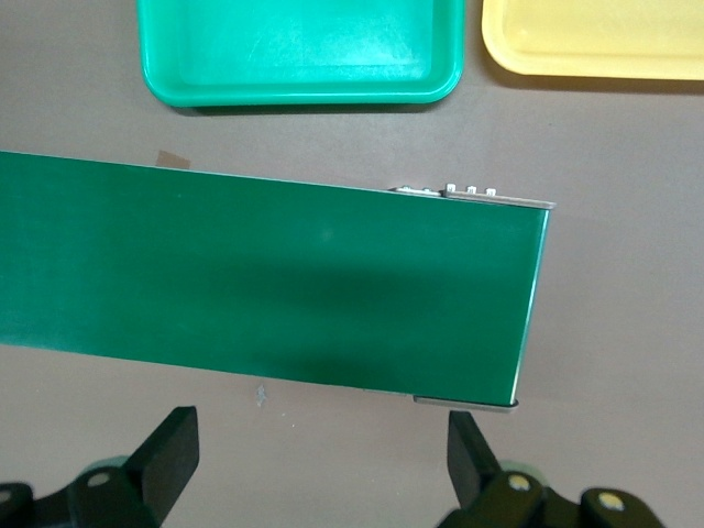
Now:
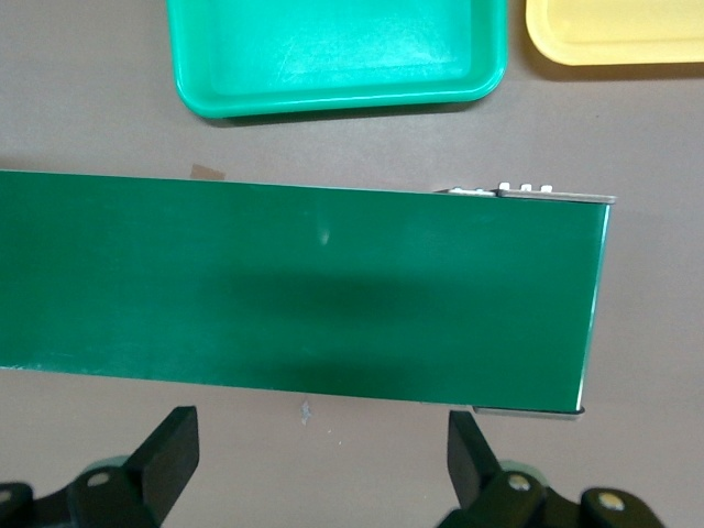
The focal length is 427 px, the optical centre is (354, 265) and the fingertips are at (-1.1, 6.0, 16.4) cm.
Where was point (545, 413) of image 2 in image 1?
[480, 405]
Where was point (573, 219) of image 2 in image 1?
[514, 222]
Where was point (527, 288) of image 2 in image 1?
[468, 286]
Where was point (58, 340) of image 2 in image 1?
[23, 316]
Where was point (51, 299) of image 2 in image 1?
[17, 276]
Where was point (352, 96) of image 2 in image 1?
[316, 92]
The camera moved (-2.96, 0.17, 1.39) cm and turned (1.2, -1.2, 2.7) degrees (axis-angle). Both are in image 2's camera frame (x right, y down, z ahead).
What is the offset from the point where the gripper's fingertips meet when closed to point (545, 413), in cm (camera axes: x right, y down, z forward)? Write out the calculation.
Same point in image 1: (480, 405)
Lens distortion: small
Corrected for the turn = (480, 405) rotated by (-1.2, 1.2, -2.7) degrees = (497, 410)
Parallax in x = 497 - 545 = -48 px
Pixels from centre = 497 - 354 = 143 px
Depth = (focal length · move right - pixels from centre · move ahead) / parallax = (427 · (-2.96) - 143 · 1.39) / (-48) = (-1263.92 - 198.77) / (-48) = -1462.69 / (-48) = 30.5 cm
Right of the camera = (x - centre x) · depth / focal length = (545 - 354) · 30.5 / 427 = 13.6 cm
Down from the camera = (y - centre y) · depth / focal length = (413 - 265) · 30.5 / 427 = 10.6 cm
From the fingertips = (right, down, depth) - fingertips = (13.6, 10.6, 30.5) - (-1.1, 6.0, 16.4) = (14.7, 4.6, 14.1) cm
Between the fingers? no
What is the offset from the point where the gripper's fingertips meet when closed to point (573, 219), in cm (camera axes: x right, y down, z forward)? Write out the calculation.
Same point in image 1: (514, 222)
Lens distortion: small
Corrected for the turn = (514, 222) rotated by (-1.2, 1.2, -2.7) degrees = (522, 223)
Parallax in x = 522 - 573 = -51 px
Pixels from centre = 522 - 354 = 168 px
Depth = (focal length · move right - pixels from centre · move ahead) / parallax = (427 · (-2.96) - 168 · 1.39) / (-51) = (-1263.92 - 233.52) / (-51) = -1497.44 / (-51) = 29.4 cm
Right of the camera = (x - centre x) · depth / focal length = (573 - 354) · 29.4 / 427 = 15.1 cm
Down from the camera = (y - centre y) · depth / focal length = (219 - 265) · 29.4 / 427 = -3.2 cm
From the fingertips = (right, down, depth) - fingertips = (15.1, -3.2, 29.4) - (-1.1, 6.0, 16.4) = (16.2, -9.2, 13.0) cm
Between the fingers? no
